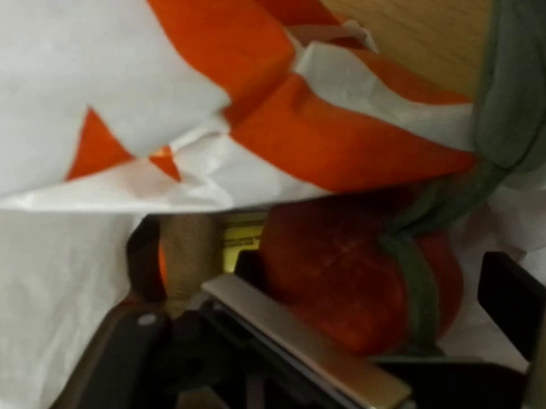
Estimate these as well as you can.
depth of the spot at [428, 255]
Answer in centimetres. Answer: roughly 14.5 centimetres
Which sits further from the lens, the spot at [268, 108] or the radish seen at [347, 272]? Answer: the radish seen at [347, 272]
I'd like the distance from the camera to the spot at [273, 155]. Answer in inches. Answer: roughly 4.6 inches
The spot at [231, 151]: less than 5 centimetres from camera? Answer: nope
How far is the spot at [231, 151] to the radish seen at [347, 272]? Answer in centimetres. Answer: roughly 5.6 centimetres
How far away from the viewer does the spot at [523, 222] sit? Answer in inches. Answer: roughly 6.5 inches
